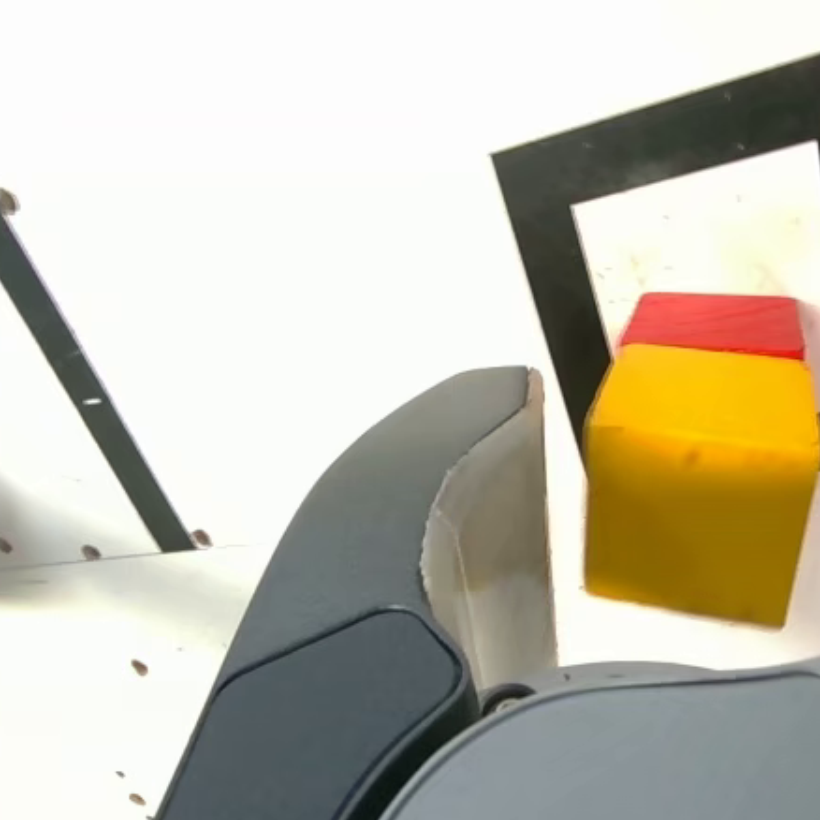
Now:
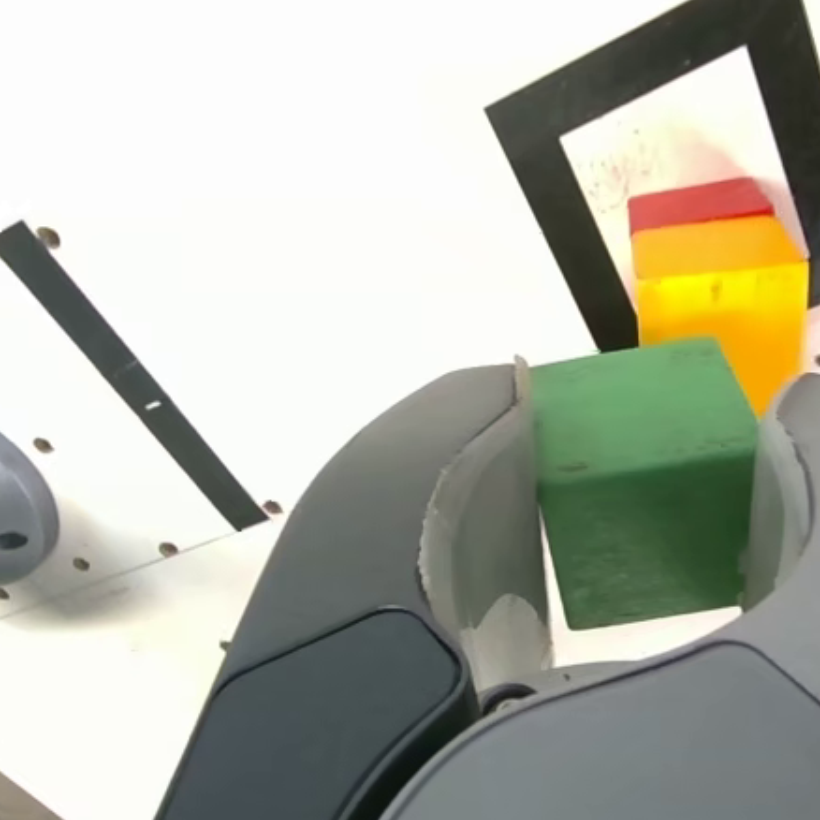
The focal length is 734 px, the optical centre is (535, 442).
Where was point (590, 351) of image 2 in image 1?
[570, 456]
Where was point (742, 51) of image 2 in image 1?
[811, 147]
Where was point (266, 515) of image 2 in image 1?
[193, 544]
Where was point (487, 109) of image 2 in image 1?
[493, 156]
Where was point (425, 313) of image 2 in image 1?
[391, 371]
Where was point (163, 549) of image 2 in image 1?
[86, 551]
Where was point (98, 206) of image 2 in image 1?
[59, 178]
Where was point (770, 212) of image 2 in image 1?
[799, 356]
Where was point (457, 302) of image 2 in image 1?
[428, 367]
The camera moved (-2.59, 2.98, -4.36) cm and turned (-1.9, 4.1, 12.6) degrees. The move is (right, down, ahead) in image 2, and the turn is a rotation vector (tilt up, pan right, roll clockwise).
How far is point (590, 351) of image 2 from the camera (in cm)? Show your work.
In image 1: (570, 456)
Lens distortion: small
Without the rotation = (570, 456) rotated by (1.9, -4.1, -12.6) degrees = (517, 430)
Shift in y = 430 − 351 = 79 px
Pixels from centre = 430 − 442 = -12 px
Depth = (focal length × move down − pixels from centre × move ahead) ÷ shift = (734 × 2.98 − (-12) × (-4.36)) ÷ 79 = (2187.32 − 52.32) ÷ 79 = 2135 ÷ 79 = 27.0 cm
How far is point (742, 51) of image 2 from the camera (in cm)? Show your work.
In image 1: (811, 147)
Lens distortion: small
Without the rotation = (811, 147) rotated by (1.9, -4.1, -12.6) degrees = (684, 78)
Shift in x = 684 − 742 = -58 px
Pixels from centre = 684 − 535 = 149 px
Depth = (focal length × move right − pixels from centre × move ahead) ÷ shift = (734 × (-2.59) − 149 × (-4.36)) ÷ (-58) = (-1901.06 − (-649.64)) ÷ (-58) = -1251.42 ÷ (-58) = 21.6 cm
